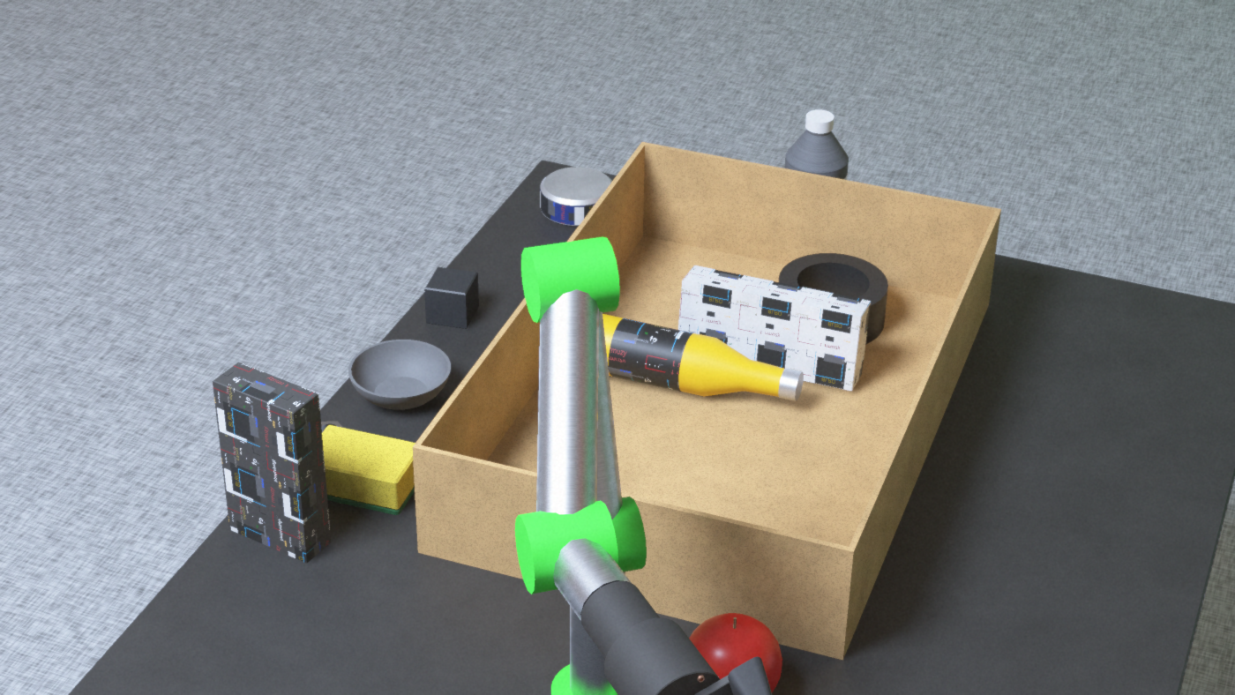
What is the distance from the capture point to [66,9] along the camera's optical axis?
4.266m

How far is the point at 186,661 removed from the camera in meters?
1.798

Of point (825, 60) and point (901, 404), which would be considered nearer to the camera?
point (901, 404)

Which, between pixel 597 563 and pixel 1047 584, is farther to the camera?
pixel 1047 584

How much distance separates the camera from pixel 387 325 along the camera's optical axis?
3326 millimetres

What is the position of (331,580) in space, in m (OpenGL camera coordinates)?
(-0.256, -0.209, -1.887)

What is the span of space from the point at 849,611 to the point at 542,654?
0.265 m

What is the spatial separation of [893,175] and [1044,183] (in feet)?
0.870

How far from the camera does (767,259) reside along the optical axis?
7.674ft

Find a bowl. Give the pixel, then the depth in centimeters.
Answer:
(400, 373), 214.6 centimeters

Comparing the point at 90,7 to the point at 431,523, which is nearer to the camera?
the point at 431,523

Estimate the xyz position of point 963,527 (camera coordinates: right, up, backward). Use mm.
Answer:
(322, -168, -1960)

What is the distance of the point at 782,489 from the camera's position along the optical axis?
6.560 feet

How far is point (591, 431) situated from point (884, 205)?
801 mm

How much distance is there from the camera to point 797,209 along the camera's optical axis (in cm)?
229.1

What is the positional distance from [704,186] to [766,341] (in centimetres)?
25.5

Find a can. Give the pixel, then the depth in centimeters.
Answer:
[572, 194], 239.3 centimeters

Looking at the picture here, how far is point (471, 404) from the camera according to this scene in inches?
77.14

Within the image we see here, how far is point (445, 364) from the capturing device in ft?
6.953
